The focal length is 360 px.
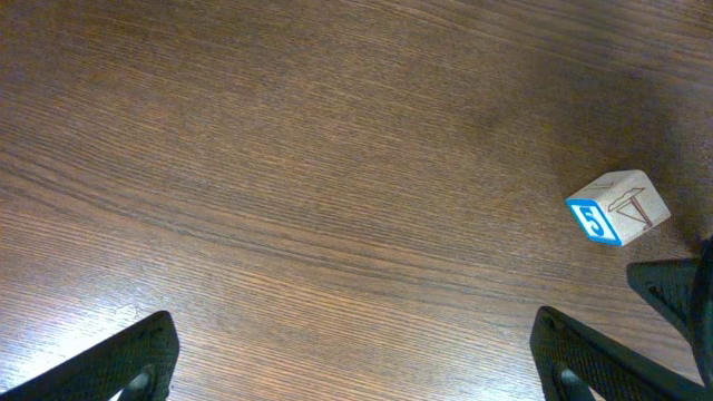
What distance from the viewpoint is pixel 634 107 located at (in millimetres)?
222

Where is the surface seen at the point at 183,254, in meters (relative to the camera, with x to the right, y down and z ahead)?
(-0.109, 0.033, 0.225)

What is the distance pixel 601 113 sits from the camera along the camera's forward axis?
0.729 feet

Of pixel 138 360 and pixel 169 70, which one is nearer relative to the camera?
pixel 138 360

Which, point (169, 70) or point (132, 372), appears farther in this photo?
point (169, 70)

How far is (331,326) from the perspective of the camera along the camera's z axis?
225 mm

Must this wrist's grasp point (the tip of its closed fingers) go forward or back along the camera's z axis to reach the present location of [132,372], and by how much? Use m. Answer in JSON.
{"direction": "back", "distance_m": 0.019}

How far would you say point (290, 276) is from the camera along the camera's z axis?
8.86 inches

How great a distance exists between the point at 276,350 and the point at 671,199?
0.26 m

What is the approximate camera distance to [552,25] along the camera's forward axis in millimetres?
222

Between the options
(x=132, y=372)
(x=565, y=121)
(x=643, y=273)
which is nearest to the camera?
(x=132, y=372)

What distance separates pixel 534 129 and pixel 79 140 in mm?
284

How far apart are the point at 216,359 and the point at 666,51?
33.9 cm

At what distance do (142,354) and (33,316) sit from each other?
21.7 centimetres

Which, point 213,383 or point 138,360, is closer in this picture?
point 138,360

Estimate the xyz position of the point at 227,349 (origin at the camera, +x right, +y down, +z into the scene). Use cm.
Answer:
(-8.1, 9.3, 22.6)

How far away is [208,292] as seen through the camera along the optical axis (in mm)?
225

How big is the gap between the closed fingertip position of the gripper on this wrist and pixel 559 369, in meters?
0.05

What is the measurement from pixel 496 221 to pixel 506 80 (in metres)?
0.09

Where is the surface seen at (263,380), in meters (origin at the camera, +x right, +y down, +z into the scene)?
(-0.059, 0.112, 0.226)

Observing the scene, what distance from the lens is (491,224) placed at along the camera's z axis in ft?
0.73

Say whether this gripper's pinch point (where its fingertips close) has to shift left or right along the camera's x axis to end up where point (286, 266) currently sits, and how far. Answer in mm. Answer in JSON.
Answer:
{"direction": "left", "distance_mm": 43}

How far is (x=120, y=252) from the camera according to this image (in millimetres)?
225

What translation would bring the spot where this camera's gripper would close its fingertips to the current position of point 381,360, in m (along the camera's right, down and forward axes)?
(0.016, 0.066, 0.130)

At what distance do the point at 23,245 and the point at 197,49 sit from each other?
0.541ft

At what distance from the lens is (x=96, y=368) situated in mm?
67

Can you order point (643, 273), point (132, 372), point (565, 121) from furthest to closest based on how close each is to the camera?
point (565, 121) > point (643, 273) > point (132, 372)
